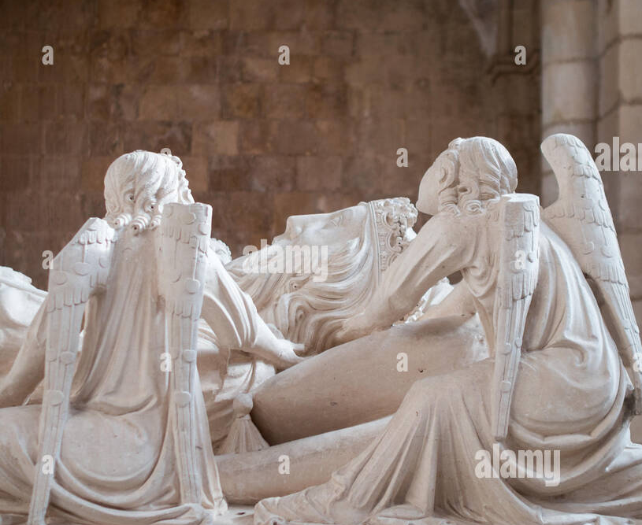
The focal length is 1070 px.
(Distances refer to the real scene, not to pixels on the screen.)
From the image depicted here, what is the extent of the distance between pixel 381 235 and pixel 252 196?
4967 millimetres

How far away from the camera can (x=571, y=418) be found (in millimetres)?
3444

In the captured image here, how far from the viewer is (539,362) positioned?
3.49 m

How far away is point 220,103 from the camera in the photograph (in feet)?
33.1

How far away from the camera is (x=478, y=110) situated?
1034cm

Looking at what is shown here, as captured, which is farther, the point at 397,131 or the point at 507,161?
the point at 397,131

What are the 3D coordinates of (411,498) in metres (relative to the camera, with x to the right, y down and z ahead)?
(0.30, 0.77, 3.47)

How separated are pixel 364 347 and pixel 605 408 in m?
0.93

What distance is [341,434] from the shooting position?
12.5 ft

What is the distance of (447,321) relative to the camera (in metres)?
4.04

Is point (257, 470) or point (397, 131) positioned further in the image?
point (397, 131)

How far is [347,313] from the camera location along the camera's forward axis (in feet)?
15.8

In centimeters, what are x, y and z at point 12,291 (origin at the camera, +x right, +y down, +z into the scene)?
(-132, 12, 453)

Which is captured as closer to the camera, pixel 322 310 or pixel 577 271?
pixel 577 271

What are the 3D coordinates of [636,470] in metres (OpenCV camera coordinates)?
(1.05, 0.69, 3.56)

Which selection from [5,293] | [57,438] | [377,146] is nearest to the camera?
[57,438]

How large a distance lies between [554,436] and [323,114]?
23.0ft

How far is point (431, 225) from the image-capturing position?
3675 millimetres

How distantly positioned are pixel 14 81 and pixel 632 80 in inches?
237

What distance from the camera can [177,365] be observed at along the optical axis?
3428mm

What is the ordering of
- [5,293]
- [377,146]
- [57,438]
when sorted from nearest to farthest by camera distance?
[57,438] → [5,293] → [377,146]

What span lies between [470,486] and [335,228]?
2039 mm

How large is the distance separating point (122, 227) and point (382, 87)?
6.91 meters
